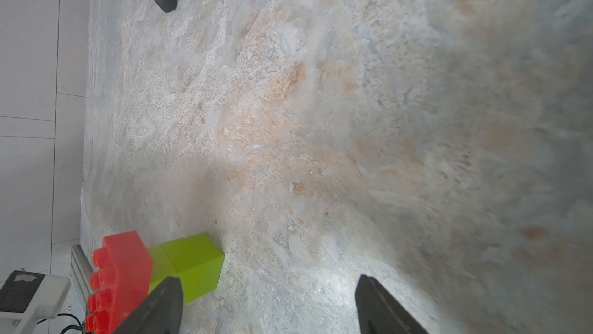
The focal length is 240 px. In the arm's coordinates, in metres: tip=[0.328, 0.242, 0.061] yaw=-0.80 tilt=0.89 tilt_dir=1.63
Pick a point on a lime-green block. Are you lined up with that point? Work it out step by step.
Lime-green block: pixel (184, 259)
Going straight down, the gripper lands at: (327, 255)
Offset right in the image ~ -0.102 m
Offset up in the image ~ -0.019 m
Image right, in the arm's axes = (cos(yaw), sin(yaw)) = (cos(-0.80), sin(-0.80)) = (0.697, -0.717)
Image up, in the arm's axes = (-sin(yaw), cos(yaw)) = (0.717, 0.697)
Move = offset right * image right + offset up * image up = -0.102 * (0.697, -0.717) + (-0.019) * (0.717, 0.697) = (-0.085, 0.060) m
New position = tip + move = (0.328, 0.242) + (-0.085, 0.060) = (0.243, 0.302) m
Distance to move = sqrt((-0.085)**2 + 0.060**2) = 0.104 m
Lined up (within 0.02 m)? 0.104 >= 0.02, so no
